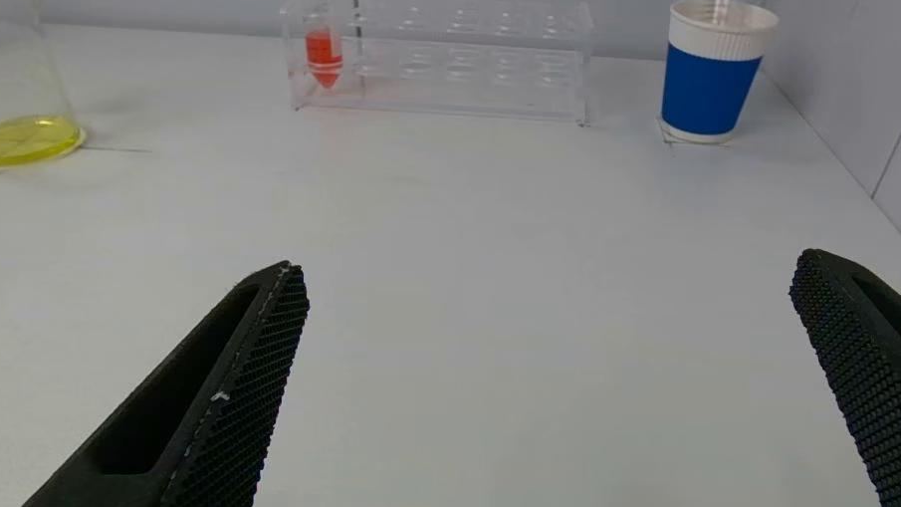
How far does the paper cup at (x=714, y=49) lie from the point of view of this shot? Approx. 45.2 centimeters.
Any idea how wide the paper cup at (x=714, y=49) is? Approx. 6.2 centimeters.
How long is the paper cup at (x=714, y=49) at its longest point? Approx. 8.8 centimeters.
